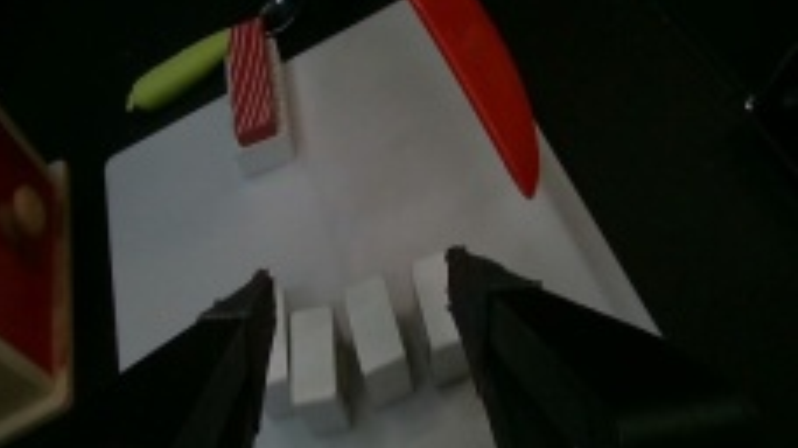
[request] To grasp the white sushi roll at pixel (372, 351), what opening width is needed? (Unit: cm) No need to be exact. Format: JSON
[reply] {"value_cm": 2}
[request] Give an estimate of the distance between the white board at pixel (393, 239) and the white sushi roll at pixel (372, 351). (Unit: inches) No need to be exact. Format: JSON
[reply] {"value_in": 3}
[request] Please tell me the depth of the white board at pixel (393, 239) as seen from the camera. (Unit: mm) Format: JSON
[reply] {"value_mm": 322}
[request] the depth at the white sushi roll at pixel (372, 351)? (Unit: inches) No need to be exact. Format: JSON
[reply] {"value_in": 10}
